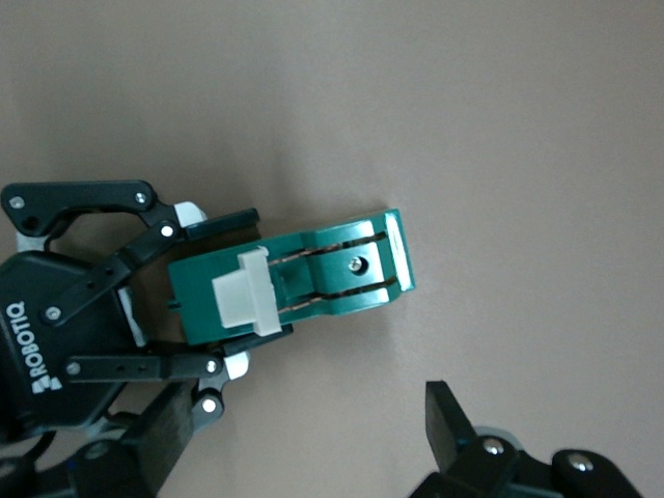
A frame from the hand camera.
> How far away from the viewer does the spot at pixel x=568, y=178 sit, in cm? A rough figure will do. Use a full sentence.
From the viewpoint of this photo, the spot at pixel x=568, y=178 is 24 cm away.
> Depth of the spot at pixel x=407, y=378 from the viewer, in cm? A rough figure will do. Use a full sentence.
The z-distance from the camera to the spot at pixel x=407, y=378 is 24 cm.
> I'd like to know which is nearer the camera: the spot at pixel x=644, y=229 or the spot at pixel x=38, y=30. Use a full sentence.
In this photo, of the spot at pixel x=644, y=229 and the spot at pixel x=38, y=30, the one closer to the camera is the spot at pixel x=38, y=30.
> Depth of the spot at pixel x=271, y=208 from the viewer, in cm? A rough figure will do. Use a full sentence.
In camera coordinates, the spot at pixel x=271, y=208 has a depth of 23 cm.
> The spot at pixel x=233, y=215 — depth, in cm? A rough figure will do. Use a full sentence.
Relative to the camera, the spot at pixel x=233, y=215 sits at a depth of 20 cm.
